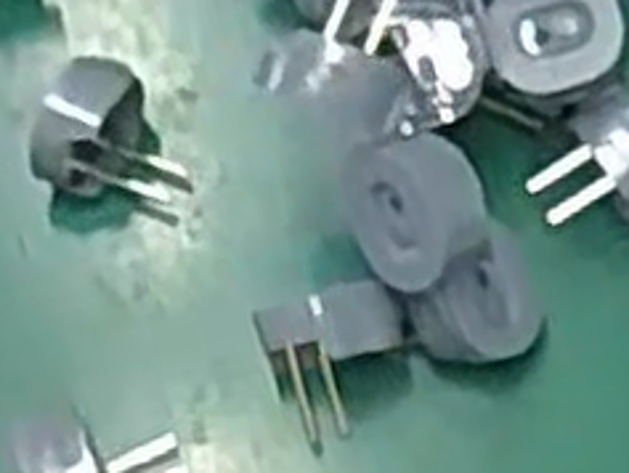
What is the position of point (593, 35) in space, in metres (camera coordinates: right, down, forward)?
(0.056, -0.041, 0.383)

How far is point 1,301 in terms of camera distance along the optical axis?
1.344 ft

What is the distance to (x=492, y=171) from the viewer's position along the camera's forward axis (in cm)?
39.7

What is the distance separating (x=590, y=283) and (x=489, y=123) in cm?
4.0

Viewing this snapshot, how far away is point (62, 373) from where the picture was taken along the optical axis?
40.3 centimetres

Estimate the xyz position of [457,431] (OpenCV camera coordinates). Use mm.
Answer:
(30, 41, 402)

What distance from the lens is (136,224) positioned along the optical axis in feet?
1.368

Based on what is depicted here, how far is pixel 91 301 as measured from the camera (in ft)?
1.346

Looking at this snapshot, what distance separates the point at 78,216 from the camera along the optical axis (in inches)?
16.43

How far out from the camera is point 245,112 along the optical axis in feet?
1.385

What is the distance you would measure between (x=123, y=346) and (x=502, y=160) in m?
0.089

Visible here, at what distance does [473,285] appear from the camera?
1.263 feet

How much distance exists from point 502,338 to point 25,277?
4.08 inches

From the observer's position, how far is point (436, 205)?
368 mm

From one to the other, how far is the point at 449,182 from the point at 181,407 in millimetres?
77

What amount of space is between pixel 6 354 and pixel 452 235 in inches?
3.98

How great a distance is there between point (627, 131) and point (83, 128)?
0.369 feet

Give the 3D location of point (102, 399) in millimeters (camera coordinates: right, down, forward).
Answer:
(-44, 34, 398)
